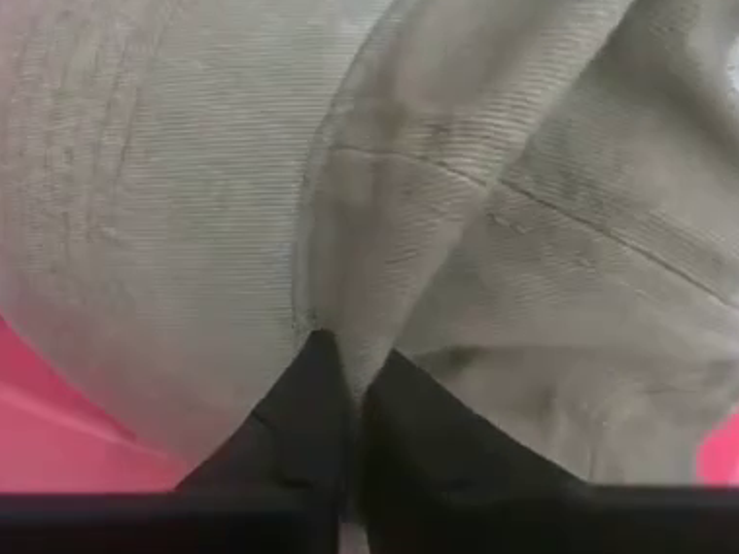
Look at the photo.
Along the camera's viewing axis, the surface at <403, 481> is 3 in out.
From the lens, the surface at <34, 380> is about 6 in away.
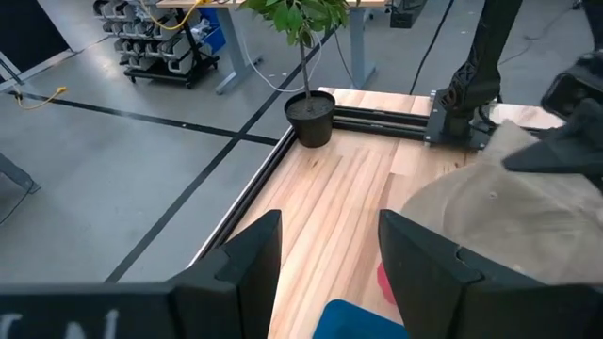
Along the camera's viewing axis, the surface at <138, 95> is 121 in out.
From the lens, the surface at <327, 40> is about 128 in away.
